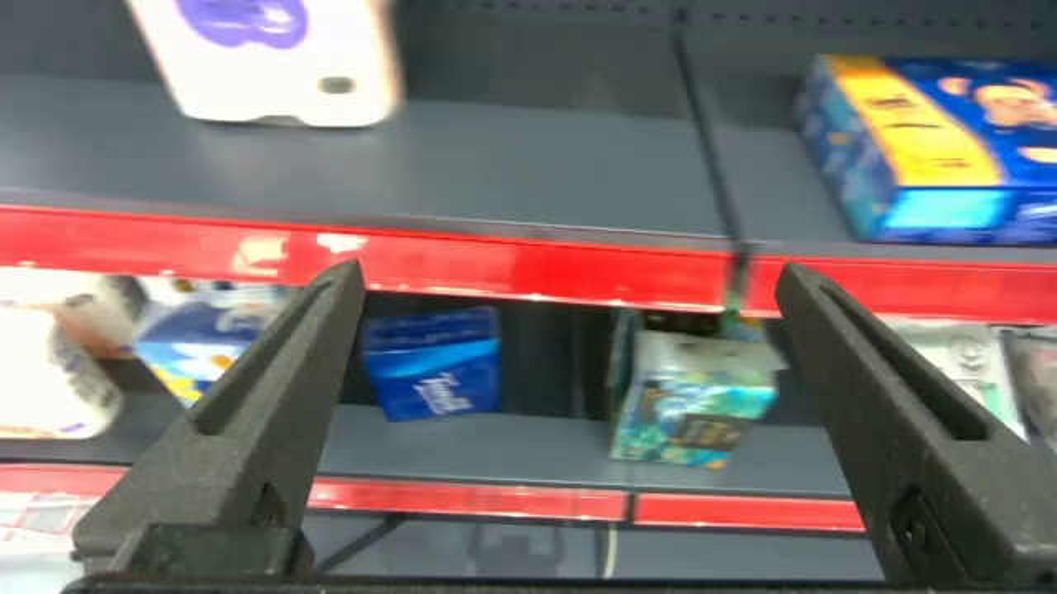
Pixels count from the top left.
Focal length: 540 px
Which has more distance from the camera: the roll pack @ (273, 56) or the blue tissue pack @ (433, 367)?
blue tissue pack
